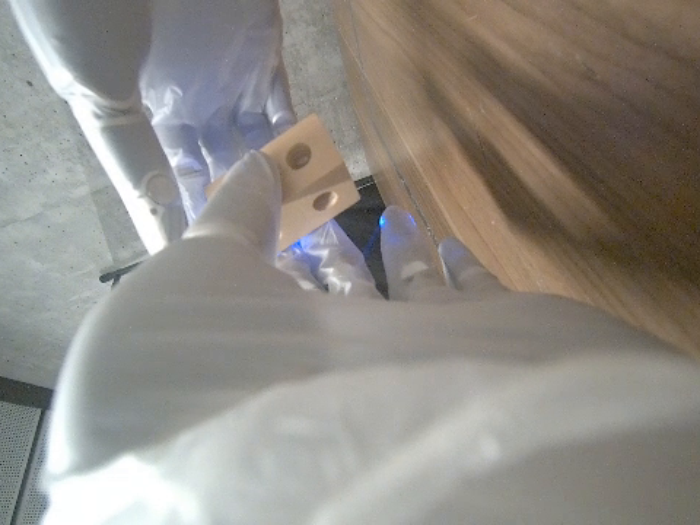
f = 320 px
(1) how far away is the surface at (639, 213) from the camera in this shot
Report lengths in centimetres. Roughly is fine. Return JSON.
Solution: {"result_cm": 11}
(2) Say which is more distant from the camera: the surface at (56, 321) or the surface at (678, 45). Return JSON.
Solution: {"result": "surface at (56, 321)"}
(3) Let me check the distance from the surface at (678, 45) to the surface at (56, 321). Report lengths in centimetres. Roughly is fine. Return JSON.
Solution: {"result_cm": 151}
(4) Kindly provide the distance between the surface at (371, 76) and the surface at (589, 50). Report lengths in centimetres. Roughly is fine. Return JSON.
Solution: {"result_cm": 41}
